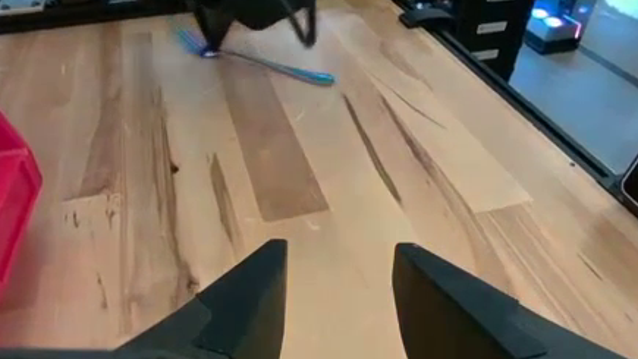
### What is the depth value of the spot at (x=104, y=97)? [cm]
41.1 centimetres.

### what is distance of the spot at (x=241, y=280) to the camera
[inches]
3.2 inches.

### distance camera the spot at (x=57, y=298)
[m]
0.252 metres.

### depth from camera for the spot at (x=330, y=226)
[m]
0.296 metres.

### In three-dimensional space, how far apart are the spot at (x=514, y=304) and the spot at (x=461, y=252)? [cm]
21.7 centimetres.

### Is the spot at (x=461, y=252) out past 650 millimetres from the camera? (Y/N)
N.

